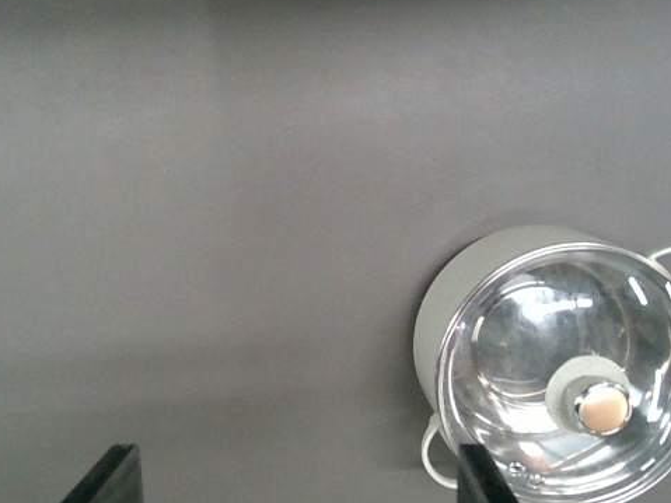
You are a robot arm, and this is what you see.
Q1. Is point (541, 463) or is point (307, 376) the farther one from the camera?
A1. point (307, 376)

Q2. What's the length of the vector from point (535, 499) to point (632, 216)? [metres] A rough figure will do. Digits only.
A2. 0.31

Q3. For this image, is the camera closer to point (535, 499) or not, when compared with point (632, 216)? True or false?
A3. True.

